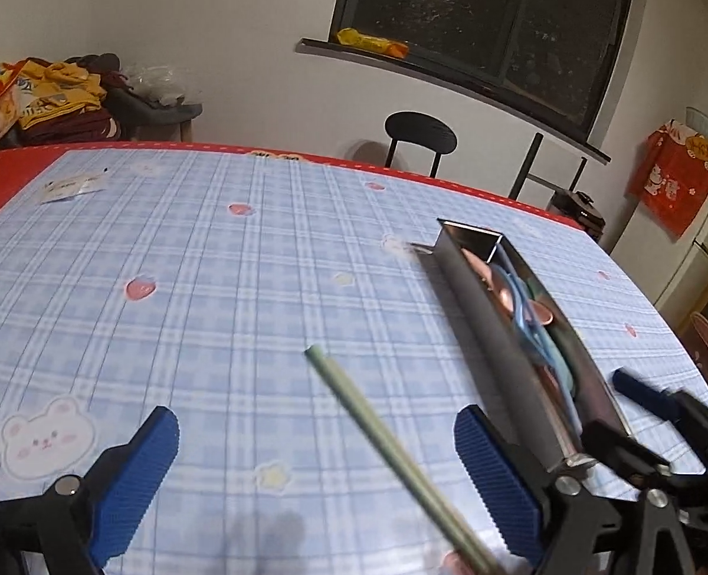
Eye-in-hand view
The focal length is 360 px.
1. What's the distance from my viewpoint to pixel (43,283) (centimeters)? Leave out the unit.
21.7
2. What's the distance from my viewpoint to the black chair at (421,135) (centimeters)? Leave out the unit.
111.7
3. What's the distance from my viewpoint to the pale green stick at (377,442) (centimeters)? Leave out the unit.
20.4
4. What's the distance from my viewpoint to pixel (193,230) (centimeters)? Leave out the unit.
32.5
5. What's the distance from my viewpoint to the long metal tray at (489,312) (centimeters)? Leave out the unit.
28.8
